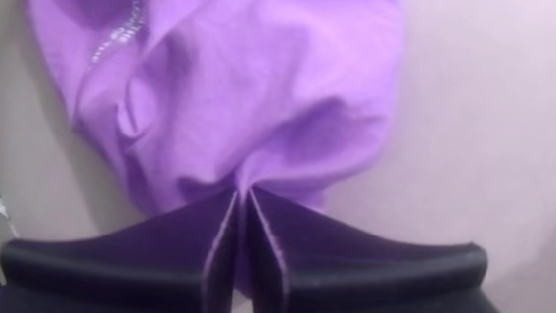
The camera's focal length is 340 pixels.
The spot at (462, 61) appears at a camera distance of 13.0 centimetres.
Between the spot at (62, 70) and the spot at (424, 100), the lens is nearest to the spot at (424, 100).
distance from the spot at (48, 218) to the spot at (515, 161) is roughly 40.5 centimetres
